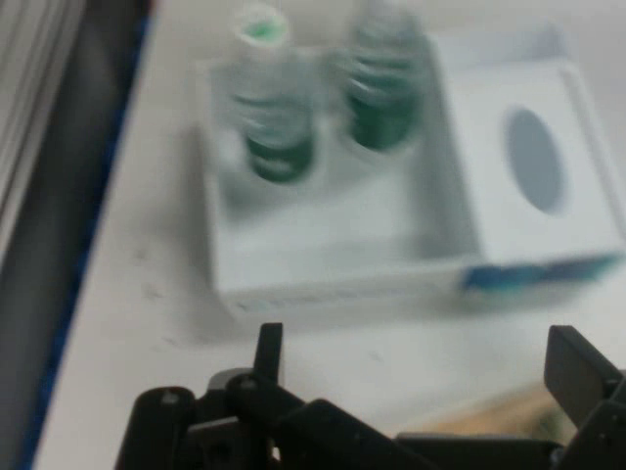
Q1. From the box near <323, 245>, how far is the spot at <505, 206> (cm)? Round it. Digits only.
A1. 16

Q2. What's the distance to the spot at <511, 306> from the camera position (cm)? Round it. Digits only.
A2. 48

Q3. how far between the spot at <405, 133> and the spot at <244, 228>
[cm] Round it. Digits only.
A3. 16

